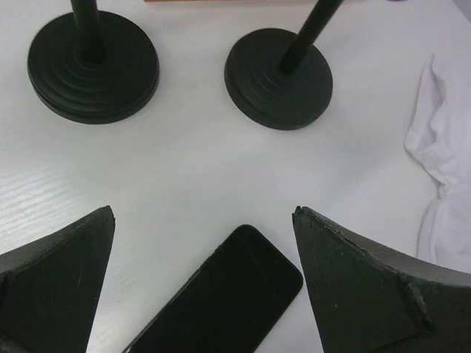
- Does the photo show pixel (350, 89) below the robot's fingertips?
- no
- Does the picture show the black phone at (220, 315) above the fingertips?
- no
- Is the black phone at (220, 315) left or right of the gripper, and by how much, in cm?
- right 1.2 cm
